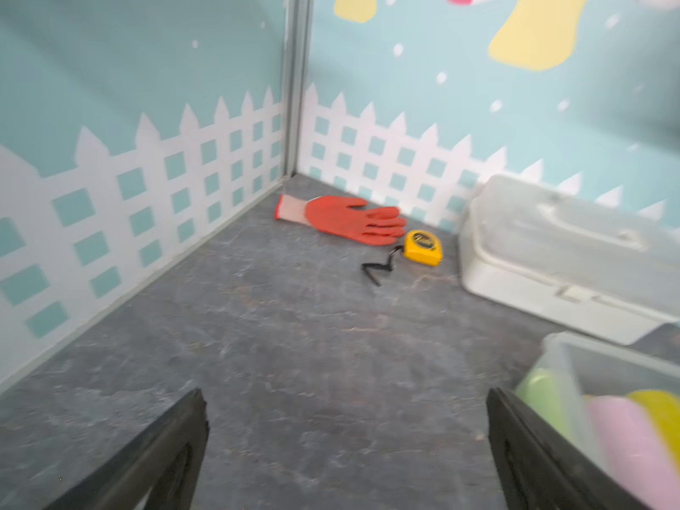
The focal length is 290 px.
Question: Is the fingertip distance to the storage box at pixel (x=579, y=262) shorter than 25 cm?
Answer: no

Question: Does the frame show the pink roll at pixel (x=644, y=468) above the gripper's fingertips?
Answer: no

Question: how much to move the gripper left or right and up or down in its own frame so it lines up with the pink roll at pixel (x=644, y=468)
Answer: right: 211 mm; down: 132 mm

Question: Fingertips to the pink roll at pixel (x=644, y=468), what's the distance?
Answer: 254 mm

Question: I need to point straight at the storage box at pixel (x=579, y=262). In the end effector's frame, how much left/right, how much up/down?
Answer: right: 298 mm; down: 91 mm

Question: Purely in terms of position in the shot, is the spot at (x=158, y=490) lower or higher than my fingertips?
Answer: lower

